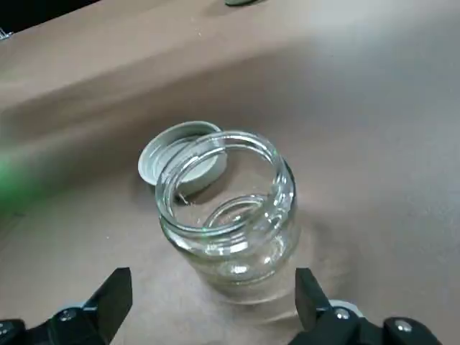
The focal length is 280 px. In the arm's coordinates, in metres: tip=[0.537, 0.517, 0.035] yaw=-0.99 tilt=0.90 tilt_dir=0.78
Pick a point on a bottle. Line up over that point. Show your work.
Bottle: at (228, 216)
Spot straight below the gripper: (231, 293)
Error right in the picture ≈ -0.001 m
Error up in the picture ≈ 0.059 m
Picture right, in the arm's axes = (cos(yaw), sin(yaw)) = (cos(-0.99), sin(-0.99)) = (0.549, -0.836)
Picture up, in the arm's axes = (-sin(yaw), cos(yaw)) = (0.836, 0.549)
Move = error right × picture right + error up × picture up = -0.001 × (0.549, -0.836) + 0.059 × (0.836, 0.549) = (0.049, 0.033) m
Target = tip + move = (0.537, 0.517) + (0.049, 0.033) = (0.586, 0.550) m
Distance to move = √(0.049² + 0.033²) = 0.059 m
Lined up to begin with (within 0.02 m)? 0.059 ≥ 0.02, so no
